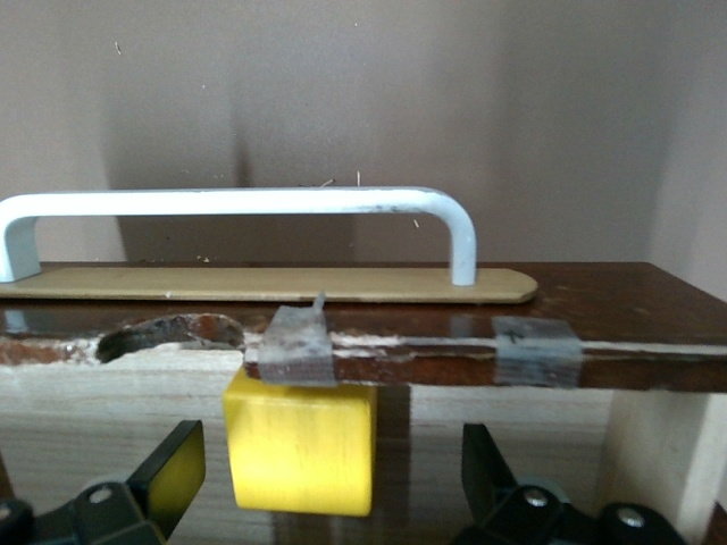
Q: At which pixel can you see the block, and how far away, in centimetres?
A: (x=301, y=450), 14 cm
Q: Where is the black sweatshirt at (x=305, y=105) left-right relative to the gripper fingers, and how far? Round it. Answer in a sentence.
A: I don't see a black sweatshirt.
